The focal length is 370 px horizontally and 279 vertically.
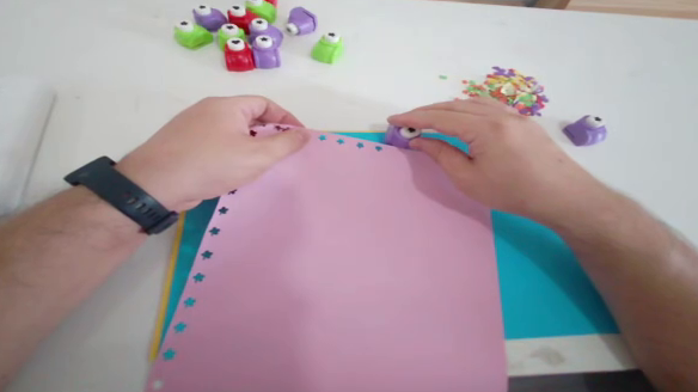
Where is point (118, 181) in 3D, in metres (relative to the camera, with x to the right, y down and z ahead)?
(-0.114, -0.010, 0.183)

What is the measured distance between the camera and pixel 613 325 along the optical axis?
284 mm

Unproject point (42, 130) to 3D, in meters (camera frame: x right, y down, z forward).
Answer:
(-0.243, -0.069, 0.284)

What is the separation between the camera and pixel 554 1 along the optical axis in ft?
2.538

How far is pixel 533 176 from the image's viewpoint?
0.232 metres

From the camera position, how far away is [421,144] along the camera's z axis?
0.971 ft

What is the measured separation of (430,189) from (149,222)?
21.0 cm

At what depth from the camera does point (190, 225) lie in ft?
0.904

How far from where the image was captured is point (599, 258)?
237 millimetres

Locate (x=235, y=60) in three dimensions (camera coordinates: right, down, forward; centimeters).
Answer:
(-10.8, -17.1, 32.9)

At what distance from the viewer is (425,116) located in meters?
0.269

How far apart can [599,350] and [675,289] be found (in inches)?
3.43

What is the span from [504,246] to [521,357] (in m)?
0.091

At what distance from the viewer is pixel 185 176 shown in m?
0.198

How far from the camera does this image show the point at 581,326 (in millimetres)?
286
